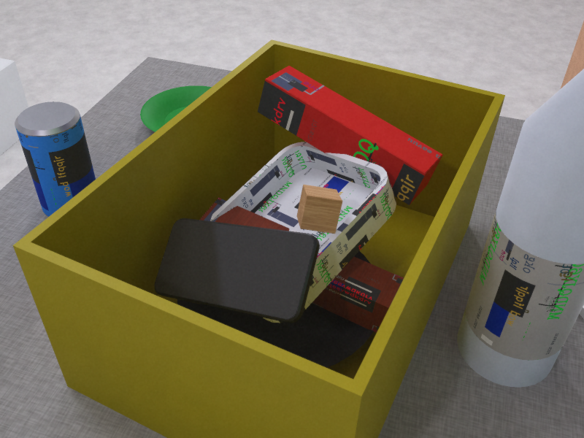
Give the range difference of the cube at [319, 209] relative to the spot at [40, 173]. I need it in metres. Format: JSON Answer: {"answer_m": -0.159}
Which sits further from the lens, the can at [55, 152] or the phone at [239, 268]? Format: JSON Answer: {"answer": "can"}
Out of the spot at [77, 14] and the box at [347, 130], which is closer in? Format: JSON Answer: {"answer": "box at [347, 130]"}
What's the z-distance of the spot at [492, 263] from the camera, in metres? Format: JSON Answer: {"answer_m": 0.485}
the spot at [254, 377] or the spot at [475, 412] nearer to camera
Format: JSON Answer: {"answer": "spot at [254, 377]"}
